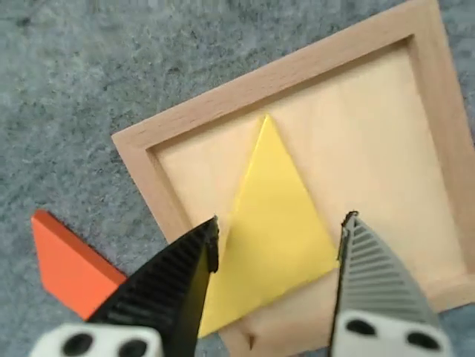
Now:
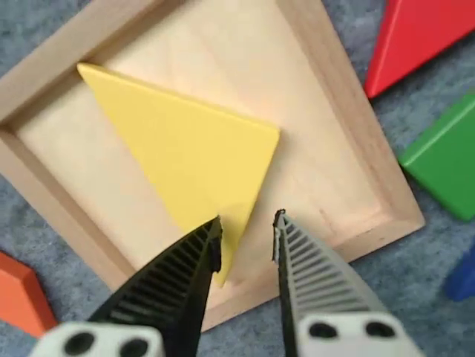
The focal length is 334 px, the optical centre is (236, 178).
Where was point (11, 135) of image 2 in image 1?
[153, 156]
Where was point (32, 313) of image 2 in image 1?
hidden
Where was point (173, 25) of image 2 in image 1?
[324, 89]
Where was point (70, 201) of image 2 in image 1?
[188, 223]
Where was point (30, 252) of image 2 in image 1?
[129, 262]
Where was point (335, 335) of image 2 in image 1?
on the gripper
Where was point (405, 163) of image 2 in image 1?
out of view
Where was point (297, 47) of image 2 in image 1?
[425, 124]
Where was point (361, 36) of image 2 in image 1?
out of view
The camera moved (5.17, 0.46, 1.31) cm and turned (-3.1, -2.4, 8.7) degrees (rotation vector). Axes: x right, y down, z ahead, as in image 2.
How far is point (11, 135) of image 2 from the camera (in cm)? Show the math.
Same point in image 1: (153, 156)
Lens distortion: small
Corrected for the turn = (153, 156) rotated by (3.1, 2.4, -8.7) degrees = (164, 150)
Shift in x = 164 - 11 = 153 px
Pixels from centre = 164 - 236 = -72 px
Depth = (focal length * move right - pixels from centre * move ahead) / shift = (334 * 5.17 - (-72) * 1.31) / 153 = (1726.78 - (-94.32)) / 153 = 1821.1 / 153 = 11.9 cm
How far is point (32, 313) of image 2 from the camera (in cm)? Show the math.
Same point in image 1: hidden, so can't triangulate
Depth ≈ 14.2 cm
